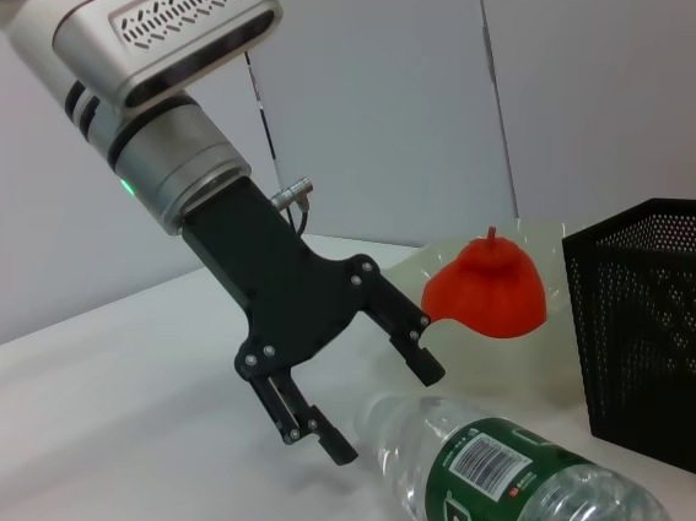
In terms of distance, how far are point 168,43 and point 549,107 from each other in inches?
15.35

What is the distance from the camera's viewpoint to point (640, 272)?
330 millimetres

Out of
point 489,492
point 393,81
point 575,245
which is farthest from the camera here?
point 393,81

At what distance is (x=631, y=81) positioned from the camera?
547 mm

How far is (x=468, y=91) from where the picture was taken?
681 millimetres

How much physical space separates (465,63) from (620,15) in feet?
0.530

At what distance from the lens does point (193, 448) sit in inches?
19.35

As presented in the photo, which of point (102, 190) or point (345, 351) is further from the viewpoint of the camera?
point (102, 190)

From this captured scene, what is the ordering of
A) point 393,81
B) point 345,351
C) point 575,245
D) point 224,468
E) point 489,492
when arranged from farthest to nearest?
point 393,81
point 345,351
point 224,468
point 575,245
point 489,492

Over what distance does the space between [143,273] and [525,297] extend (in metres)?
0.567

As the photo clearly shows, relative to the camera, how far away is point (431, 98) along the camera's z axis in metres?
0.724

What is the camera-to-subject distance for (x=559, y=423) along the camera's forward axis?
41.6 cm

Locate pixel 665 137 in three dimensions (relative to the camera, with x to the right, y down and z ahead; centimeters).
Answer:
(22.8, -8.8, 54.0)

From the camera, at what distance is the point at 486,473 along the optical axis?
11.30 inches

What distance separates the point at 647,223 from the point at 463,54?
0.324 m

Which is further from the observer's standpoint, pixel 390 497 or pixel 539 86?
pixel 539 86

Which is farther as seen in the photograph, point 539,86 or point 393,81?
point 393,81

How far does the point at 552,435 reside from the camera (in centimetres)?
40.6

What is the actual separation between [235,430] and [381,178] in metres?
0.408

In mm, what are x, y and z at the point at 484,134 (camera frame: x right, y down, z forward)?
(125, -116, 683)

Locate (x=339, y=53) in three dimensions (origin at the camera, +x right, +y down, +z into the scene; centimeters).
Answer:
(-0.9, -22.5, 81.2)

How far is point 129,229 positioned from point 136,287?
0.073m

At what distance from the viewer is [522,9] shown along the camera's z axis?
1.976ft
